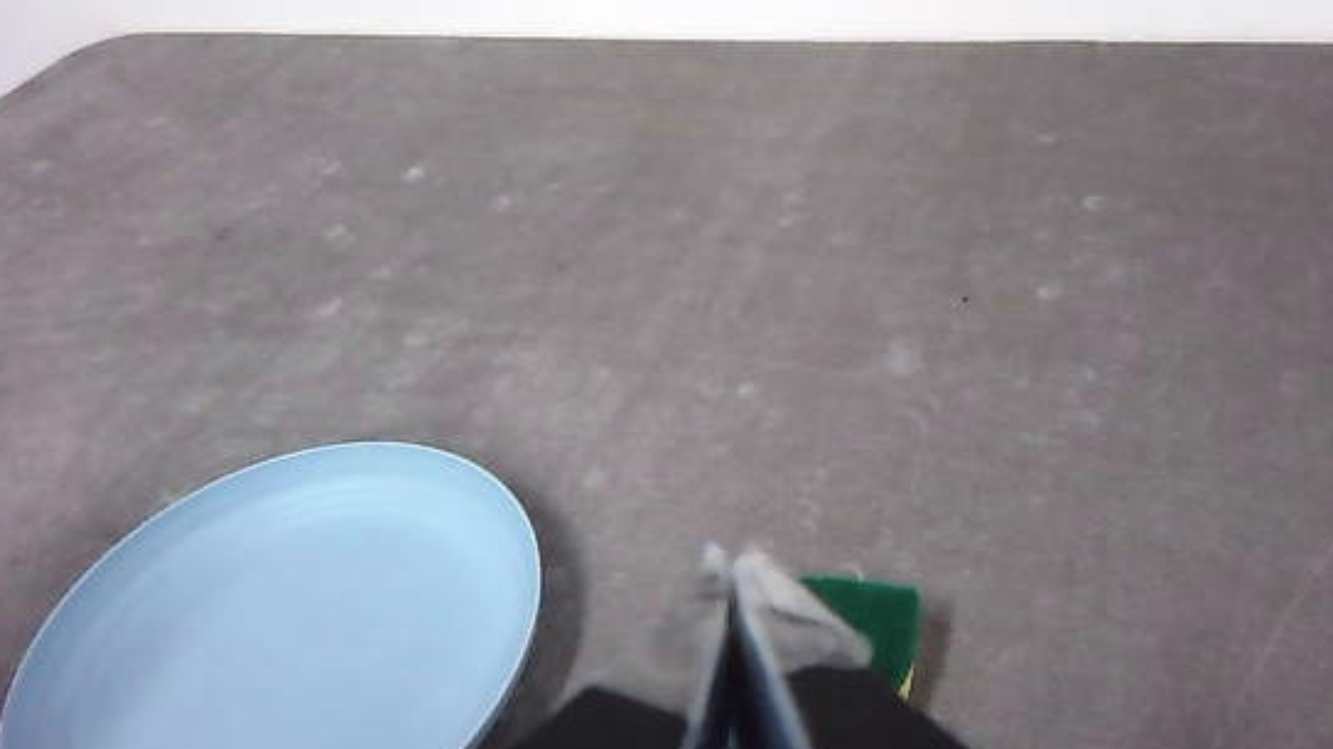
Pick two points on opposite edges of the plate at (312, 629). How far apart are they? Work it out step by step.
Actual size ≈ 20.1 cm
Edges: (12, 684), (539, 588)
Size in pixels = √((539 - 12)² + (684 - 588)²) = 536 px
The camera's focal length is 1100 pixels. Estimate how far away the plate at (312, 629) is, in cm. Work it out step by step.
Depth = focal length · actual size / size in pixels = 1100 · 20.1 / 536 = 41.2 cm
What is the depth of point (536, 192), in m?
0.68
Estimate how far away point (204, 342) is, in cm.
60.6
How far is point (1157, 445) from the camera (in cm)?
46.5
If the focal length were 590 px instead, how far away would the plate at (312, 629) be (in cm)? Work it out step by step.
Depth = focal length · actual size / size in pixels = 590 · 20.1 / 536 = 22.1 cm
